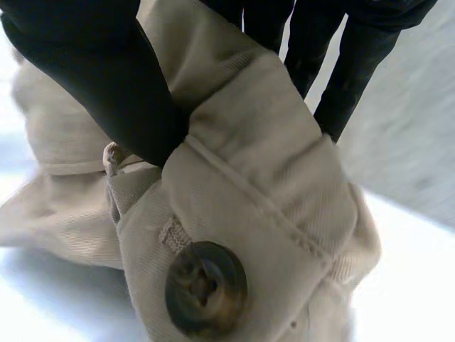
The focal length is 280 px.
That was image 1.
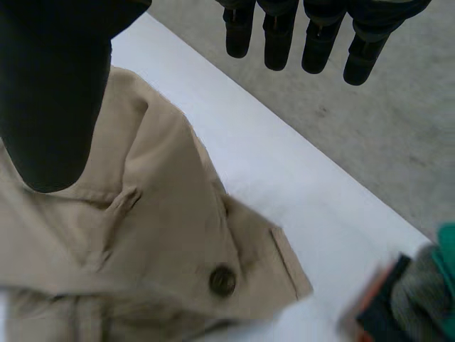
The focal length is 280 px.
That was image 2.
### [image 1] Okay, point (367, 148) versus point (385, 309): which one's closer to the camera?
point (385, 309)

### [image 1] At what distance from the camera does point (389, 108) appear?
58.0 centimetres

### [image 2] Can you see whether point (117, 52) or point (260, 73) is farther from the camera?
point (260, 73)

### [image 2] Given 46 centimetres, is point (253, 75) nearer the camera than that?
no

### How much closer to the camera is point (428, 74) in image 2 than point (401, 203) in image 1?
10.6 centimetres

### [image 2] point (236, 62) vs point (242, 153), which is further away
point (236, 62)

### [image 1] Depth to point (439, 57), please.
52.2 centimetres

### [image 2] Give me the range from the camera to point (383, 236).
50.5 centimetres

